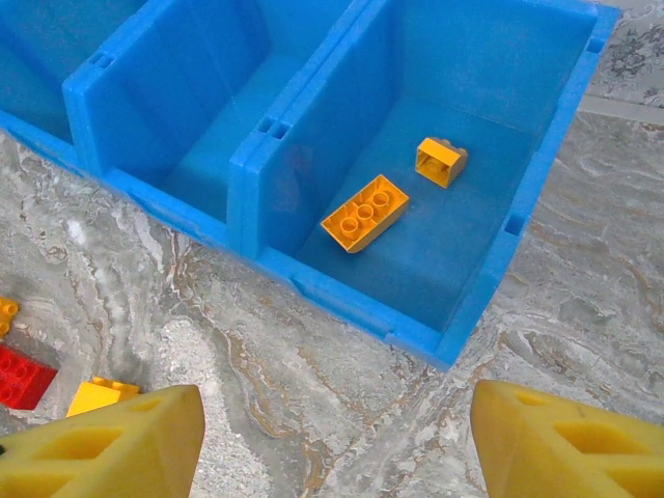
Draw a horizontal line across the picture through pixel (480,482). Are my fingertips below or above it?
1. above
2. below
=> 1.
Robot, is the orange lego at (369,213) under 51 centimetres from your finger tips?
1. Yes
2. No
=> 1.
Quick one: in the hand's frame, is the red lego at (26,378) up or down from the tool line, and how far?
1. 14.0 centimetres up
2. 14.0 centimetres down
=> 2.
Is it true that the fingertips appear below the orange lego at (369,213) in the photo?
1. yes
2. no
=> 1.
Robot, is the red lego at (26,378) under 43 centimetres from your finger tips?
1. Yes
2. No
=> 1.
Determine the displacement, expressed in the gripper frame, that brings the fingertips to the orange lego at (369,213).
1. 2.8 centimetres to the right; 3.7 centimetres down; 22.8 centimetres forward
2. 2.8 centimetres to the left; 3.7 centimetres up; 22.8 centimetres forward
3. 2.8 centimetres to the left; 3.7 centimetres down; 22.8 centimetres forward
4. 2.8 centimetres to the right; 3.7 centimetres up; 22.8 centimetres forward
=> 1.
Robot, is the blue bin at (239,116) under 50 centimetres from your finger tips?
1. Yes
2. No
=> 1.
